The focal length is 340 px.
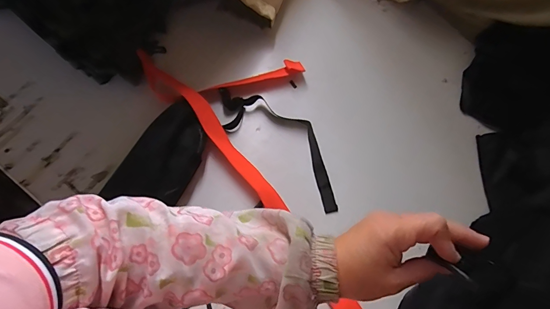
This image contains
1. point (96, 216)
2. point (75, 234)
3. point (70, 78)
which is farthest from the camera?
point (70, 78)

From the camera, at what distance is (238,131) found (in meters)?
0.664

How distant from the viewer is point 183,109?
59.2cm

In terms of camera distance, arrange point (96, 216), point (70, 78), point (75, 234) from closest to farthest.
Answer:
point (75, 234) < point (96, 216) < point (70, 78)

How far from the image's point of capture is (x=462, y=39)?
2.388ft

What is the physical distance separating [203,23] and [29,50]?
1.147ft

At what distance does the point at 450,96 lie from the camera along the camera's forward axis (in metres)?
0.691

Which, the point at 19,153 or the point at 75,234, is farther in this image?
the point at 19,153

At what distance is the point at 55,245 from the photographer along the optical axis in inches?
9.30

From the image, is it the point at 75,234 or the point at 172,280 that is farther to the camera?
the point at 172,280

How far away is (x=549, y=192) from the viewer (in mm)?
592

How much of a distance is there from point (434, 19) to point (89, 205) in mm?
767

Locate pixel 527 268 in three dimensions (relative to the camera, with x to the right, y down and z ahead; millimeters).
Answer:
(398, 180, 544)

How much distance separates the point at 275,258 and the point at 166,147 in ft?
1.066

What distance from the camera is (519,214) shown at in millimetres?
596

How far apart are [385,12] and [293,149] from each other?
1.280ft

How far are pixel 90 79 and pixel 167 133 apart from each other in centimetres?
25.9

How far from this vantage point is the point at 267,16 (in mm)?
672

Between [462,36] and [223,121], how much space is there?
53.4cm

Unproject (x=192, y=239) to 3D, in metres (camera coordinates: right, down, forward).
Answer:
(-0.069, 0.071, 0.286)

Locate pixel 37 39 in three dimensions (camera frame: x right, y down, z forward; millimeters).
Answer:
(-479, -232, 693)

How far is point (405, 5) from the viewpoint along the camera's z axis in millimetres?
766

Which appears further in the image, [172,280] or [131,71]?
[131,71]
